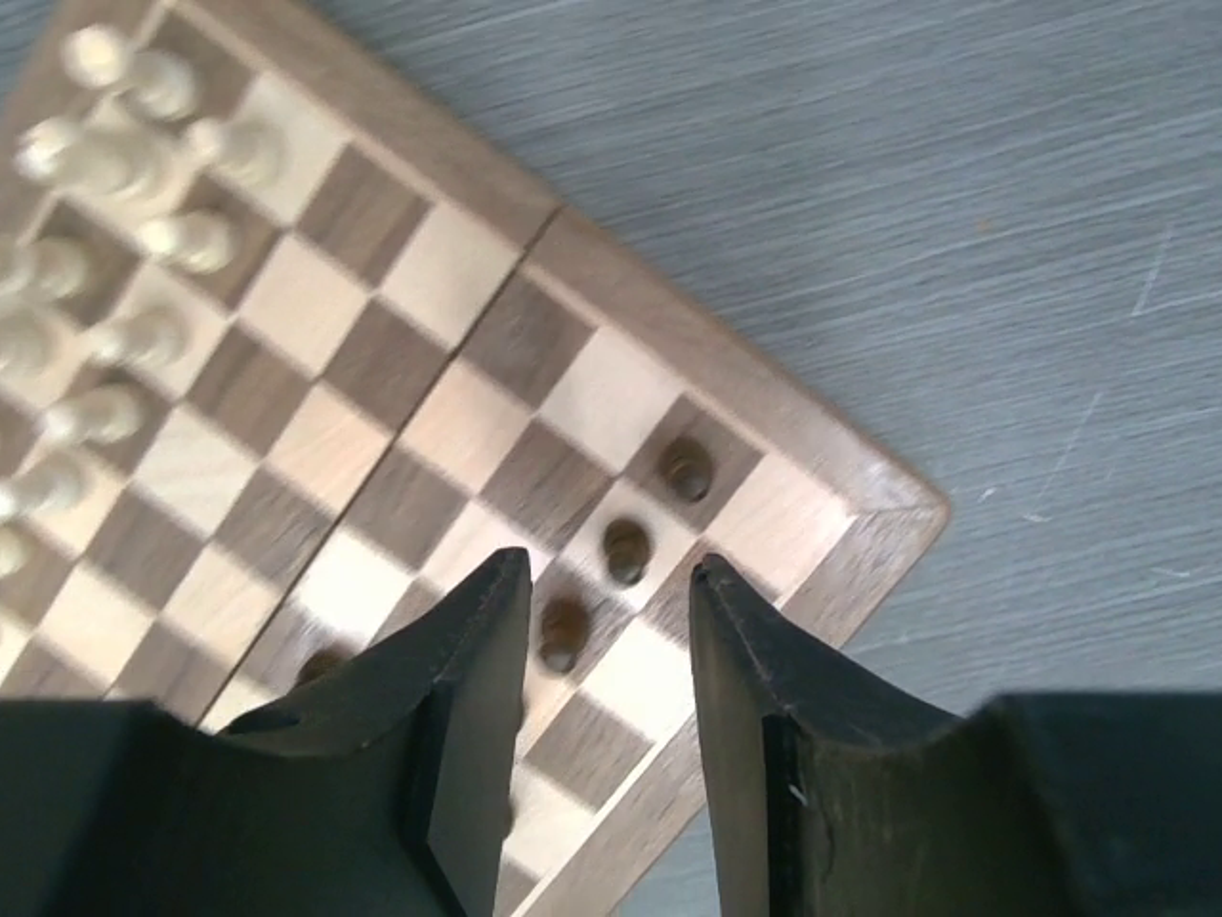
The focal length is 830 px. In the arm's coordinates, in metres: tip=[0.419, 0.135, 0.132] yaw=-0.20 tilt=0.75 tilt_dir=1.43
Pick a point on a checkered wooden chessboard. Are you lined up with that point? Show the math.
Checkered wooden chessboard: pixel (442, 381)
Going straight down, the gripper lands at: (626, 490)
Gap right in the picture ≈ -0.052 m
Gap up in the picture ≈ 0.031 m
Picture right, in the arm's axes = (cos(yaw), sin(yaw)) = (cos(-0.20), sin(-0.20)) = (0.980, -0.199)
Picture up, in the arm's axes = (-sin(yaw), cos(yaw)) = (0.199, 0.980)
Move = gap right × picture right + gap up × picture up = -0.052 × (0.980, -0.199) + 0.031 × (0.199, 0.980) = (-0.045, 0.041) m
New position = tip + move = (0.419, 0.135) + (-0.045, 0.041) = (0.374, 0.176) m
Length of the move = √((-0.045)² + 0.041²) = 0.061 m
Lined up (within 0.02 m)? 0.061 ≥ 0.02, so no
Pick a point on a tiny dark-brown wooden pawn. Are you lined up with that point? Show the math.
Tiny dark-brown wooden pawn: pixel (627, 545)
Going straight down, the gripper lands at: (626, 490)
Gap right in the picture ≈ 0.001 m
Gap up in the picture ≈ -0.015 m
Picture right, in the arm's axes = (cos(yaw), sin(yaw)) = (cos(-0.20), sin(-0.20)) = (0.980, -0.199)
Picture up, in the arm's axes = (-sin(yaw), cos(yaw)) = (0.199, 0.980)
Move = gap right × picture right + gap up × picture up = 0.001 × (0.980, -0.199) + (-0.015) × (0.199, 0.980) = (-0.002, -0.015) m
New position = tip + move = (0.419, 0.135) + (-0.002, -0.015) = (0.417, 0.120) m
Length of the move = √((-0.002)² + (-0.015)²) = 0.015 m
Lined up (within 0.02 m)? 0.015 < 0.02, so yes
